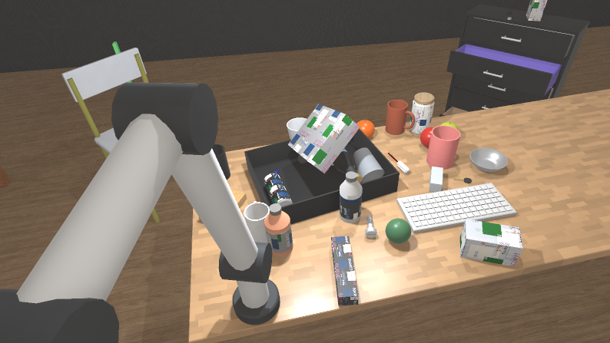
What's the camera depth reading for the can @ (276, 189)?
111.9 cm
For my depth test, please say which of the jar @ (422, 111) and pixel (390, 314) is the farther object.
pixel (390, 314)
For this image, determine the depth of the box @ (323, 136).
107.7 cm
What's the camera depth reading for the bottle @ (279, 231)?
93.5 cm
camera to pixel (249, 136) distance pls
292.5 cm
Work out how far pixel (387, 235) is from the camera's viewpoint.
99.0 cm
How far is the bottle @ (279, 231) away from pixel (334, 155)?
28.3 cm
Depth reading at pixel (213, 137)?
46.8 cm
